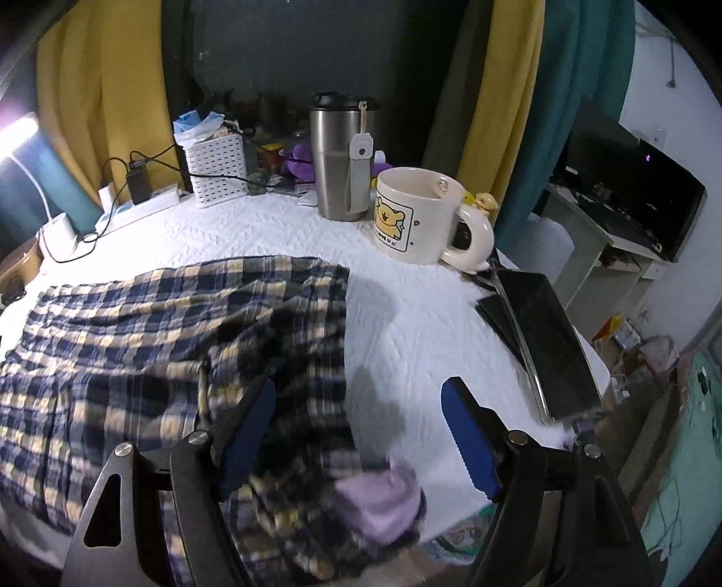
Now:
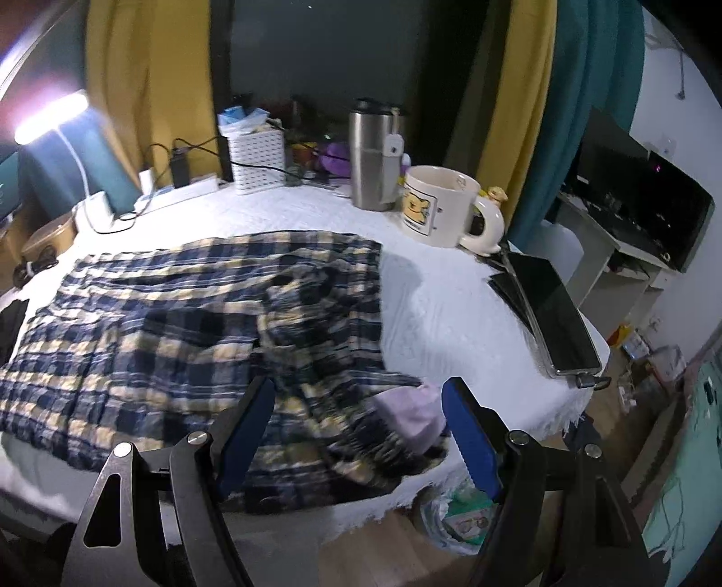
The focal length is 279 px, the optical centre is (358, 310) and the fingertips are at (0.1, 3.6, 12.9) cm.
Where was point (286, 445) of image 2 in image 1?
[241, 538]
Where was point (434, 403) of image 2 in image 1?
[401, 493]
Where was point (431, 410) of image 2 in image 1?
[400, 502]
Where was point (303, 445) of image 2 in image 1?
[258, 538]
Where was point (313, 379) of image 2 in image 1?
[261, 470]
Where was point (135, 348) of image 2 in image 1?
[84, 420]
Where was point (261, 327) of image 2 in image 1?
[201, 405]
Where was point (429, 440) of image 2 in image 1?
[398, 530]
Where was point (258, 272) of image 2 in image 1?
[207, 314]
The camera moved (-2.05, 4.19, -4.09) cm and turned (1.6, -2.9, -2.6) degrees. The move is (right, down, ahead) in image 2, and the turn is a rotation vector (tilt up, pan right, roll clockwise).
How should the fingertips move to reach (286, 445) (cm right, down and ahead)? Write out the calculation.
Same point in image 1: (241, 538)
Lens distortion: too large to triangulate
Estimated depth ≈ 13.6 cm
Right of the camera ≈ -3.9 cm
Down from the camera ≈ 7.4 cm
From the fingertips = (right, down, depth) - fingertips = (-3.9, 7.4, 13.6) - (0.1, 3.6, 12.9) = (-4.0, 3.8, 0.7) cm
Is that point where the fingertips would close? no
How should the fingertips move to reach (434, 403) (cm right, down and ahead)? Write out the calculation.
Same point in image 1: (401, 493)
Lens distortion: too large to triangulate
Estimated depth ≈ 15.6 cm
Right of the camera ≈ 4.6 cm
Down from the camera ≈ 5.6 cm
From the fingertips = (right, down, depth) - fingertips = (4.6, 5.6, 15.6) - (0.1, 3.6, 12.9) = (4.5, 2.0, 2.7) cm
Is that point where the fingertips would close? no
